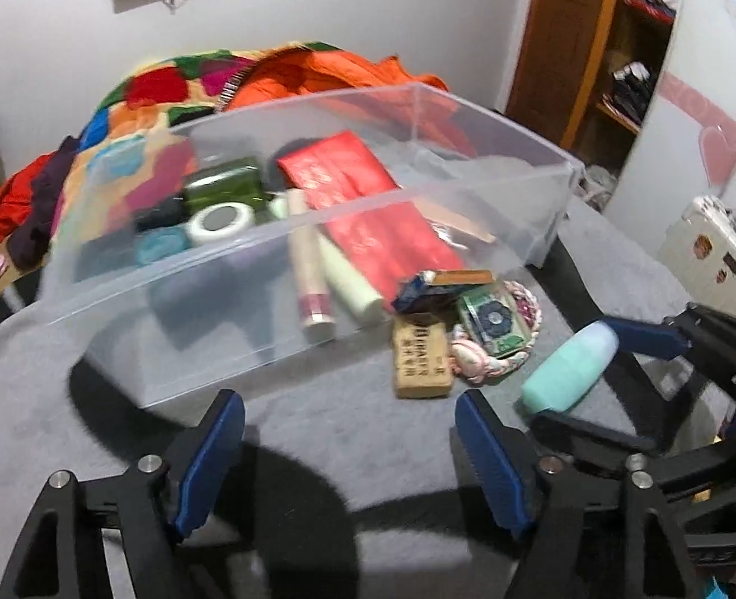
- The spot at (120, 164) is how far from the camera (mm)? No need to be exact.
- 175 millimetres
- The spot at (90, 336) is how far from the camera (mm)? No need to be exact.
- 89 millimetres
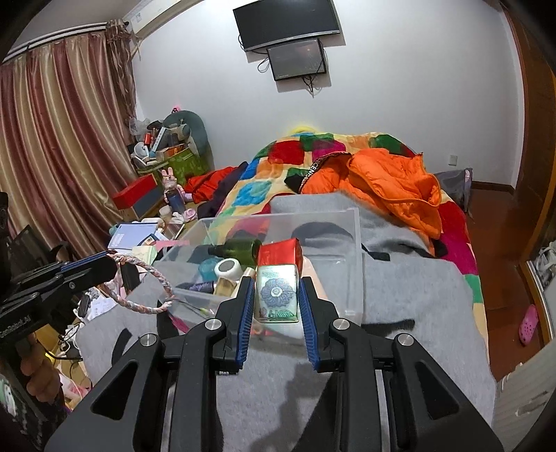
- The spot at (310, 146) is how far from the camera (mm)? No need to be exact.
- 840 millimetres
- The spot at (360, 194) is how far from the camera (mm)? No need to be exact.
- 460 millimetres
